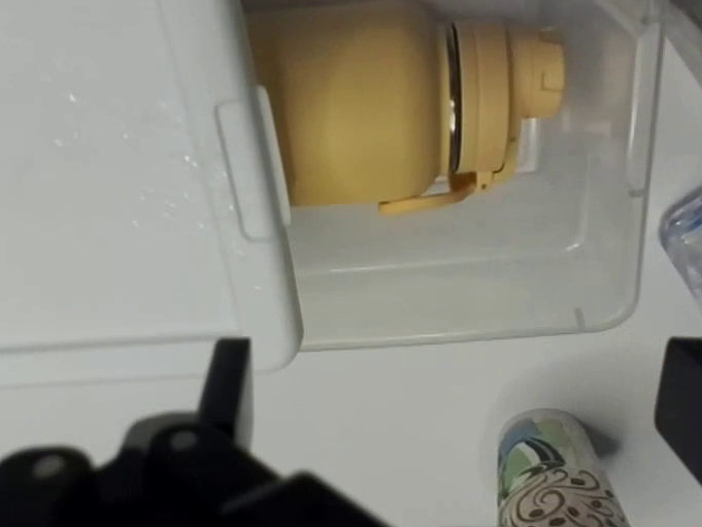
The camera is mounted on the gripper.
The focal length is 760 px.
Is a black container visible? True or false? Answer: false
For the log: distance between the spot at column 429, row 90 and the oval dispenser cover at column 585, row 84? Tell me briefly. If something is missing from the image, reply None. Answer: None
Can you see the container? True or false? Answer: true
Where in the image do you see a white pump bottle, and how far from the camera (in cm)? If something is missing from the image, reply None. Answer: None
Locate the tan bottle with one point. If something is missing from the image, reply None. Answer: column 357, row 102
